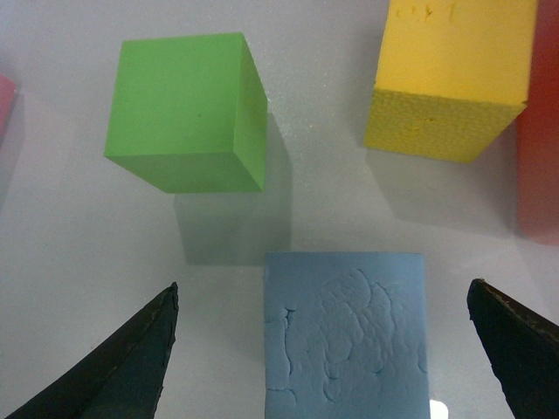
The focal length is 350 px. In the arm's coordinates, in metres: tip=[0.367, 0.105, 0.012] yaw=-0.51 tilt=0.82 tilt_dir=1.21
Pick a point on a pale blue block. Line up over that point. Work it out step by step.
Pale blue block: at (344, 313)
Spot straight below the gripper: (313, 297)
Offset right in the picture ≈ 0.011 m
Offset up in the picture ≈ -0.005 m
Picture right, in the arm's axes = (cos(yaw), sin(yaw)) = (cos(-0.51), sin(-0.51)) = (0.873, -0.488)
Picture up, in the arm's axes = (-sin(yaw), cos(yaw)) = (0.488, 0.873)
Move = offset right × picture right + offset up × picture up = 0.011 × (0.873, -0.488) + (-0.005) × (0.488, 0.873) = (0.007, -0.010) m
Goal = tip + move = (0.367, 0.105) + (0.007, -0.010) = (0.374, 0.095) m
Distance to move = √(0.007² + (-0.010)²) = 0.012 m
Lined up before moving (within 0.02 m)? 0.012 < 0.02, so yes
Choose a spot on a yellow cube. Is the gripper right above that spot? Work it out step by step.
Yellow cube: at (452, 73)
Spot straight below the gripper: (313, 297)
Offset right in the picture ≈ 0.059 m
Offset up in the picture ≈ 0.091 m
Picture right, in the arm's axes = (cos(yaw), sin(yaw)) = (cos(-0.51), sin(-0.51)) = (0.873, -0.488)
Picture up, in the arm's axes = (-sin(yaw), cos(yaw)) = (0.488, 0.873)
Move = offset right × picture right + offset up × picture up = 0.059 × (0.873, -0.488) + 0.091 × (0.488, 0.873) = (0.096, 0.051) m
Goal = tip + move = (0.367, 0.105) + (0.096, 0.051) = (0.463, 0.156) m
Distance to move = √(0.096² + 0.051²) = 0.109 m
Lined up (within 0.02 m)? 0.109 ≥ 0.02, so no
